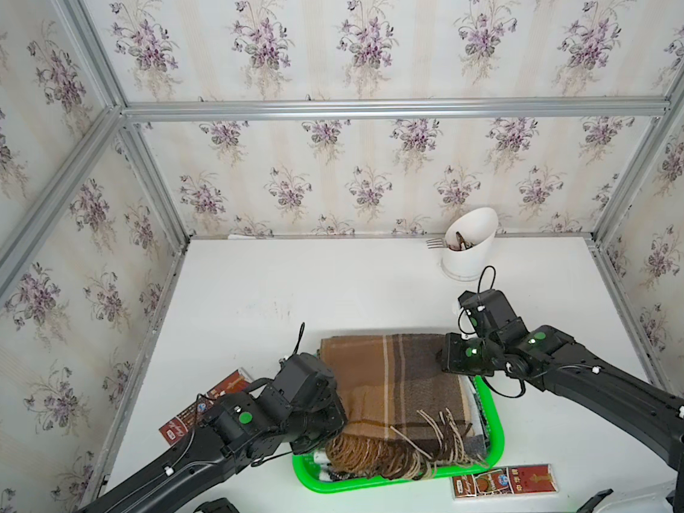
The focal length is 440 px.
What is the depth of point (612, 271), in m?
1.224
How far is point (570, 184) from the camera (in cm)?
116.3
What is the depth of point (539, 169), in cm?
113.1
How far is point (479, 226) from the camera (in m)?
1.105
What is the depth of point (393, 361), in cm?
85.0
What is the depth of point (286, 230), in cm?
125.5
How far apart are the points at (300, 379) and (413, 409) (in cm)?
29.4
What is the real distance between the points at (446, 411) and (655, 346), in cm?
62.7
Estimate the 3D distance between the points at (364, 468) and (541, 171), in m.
0.837
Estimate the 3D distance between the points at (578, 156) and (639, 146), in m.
0.135
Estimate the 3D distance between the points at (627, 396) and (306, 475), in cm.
51.6
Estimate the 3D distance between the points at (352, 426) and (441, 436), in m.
0.155
